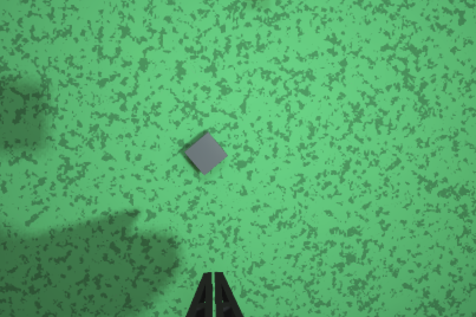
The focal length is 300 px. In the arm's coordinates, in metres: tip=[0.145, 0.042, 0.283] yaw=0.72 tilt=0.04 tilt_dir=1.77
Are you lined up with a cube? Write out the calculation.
Cube: at (206, 153)
Where the gripper would land: (207, 173)
Gap right in the image ≈ -0.001 m
Gap up in the image ≈ 0.031 m
Image right, in the arm's axes = (cos(yaw), sin(yaw)) = (cos(0.72), sin(0.72)) = (0.752, 0.659)
Image up, in the arm's axes = (-sin(yaw), cos(yaw)) = (-0.659, 0.752)
Move = gap right × image right + gap up × image up = -0.001 × (0.752, 0.659) + 0.031 × (-0.659, 0.752) = (-0.021, 0.023) m
Goal = tip + move = (0.145, 0.042) + (-0.021, 0.023) = (0.124, 0.065) m
Length of the move = √((-0.021)² + 0.023²) = 0.031 m
Lined up (within 0.02 m)? 0.031 ≥ 0.02, so no
